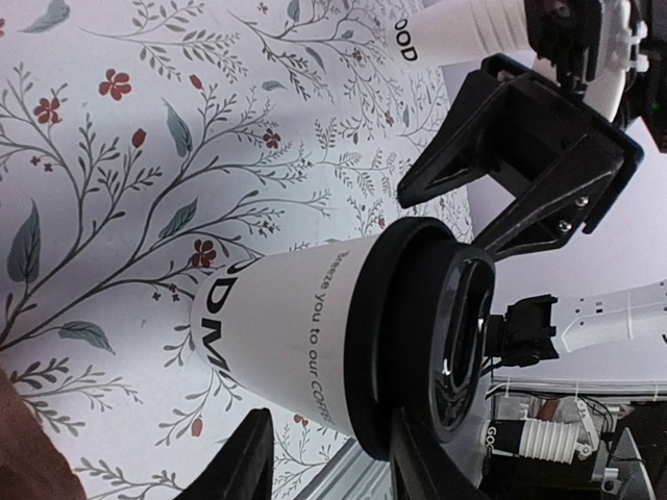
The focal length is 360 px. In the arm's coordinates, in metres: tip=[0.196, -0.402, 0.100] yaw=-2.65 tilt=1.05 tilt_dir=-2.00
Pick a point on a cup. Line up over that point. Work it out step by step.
Cup: pixel (346, 332)
Spot straight below the gripper: (331, 424)
Gap right in the image ≈ 0.003 m
Gap up in the image ≈ 0.028 m
Image right, in the arm's axes = (cos(yaw), sin(yaw)) = (cos(-2.65), sin(-2.65)) = (-0.882, -0.472)
Image up, in the arm's axes = (-sin(yaw), cos(yaw)) = (0.472, -0.882)
Move = gap right × image right + gap up × image up = 0.003 × (-0.882, -0.472) + 0.028 × (0.472, -0.882) = (0.011, -0.026) m
Goal = tip + move = (0.196, -0.402) + (0.011, -0.026) = (0.207, -0.428) m
Distance to move = √(0.011² + (-0.026)²) = 0.028 m
Lined up before moving (within 0.02 m)? 0.028 ≥ 0.02, so no
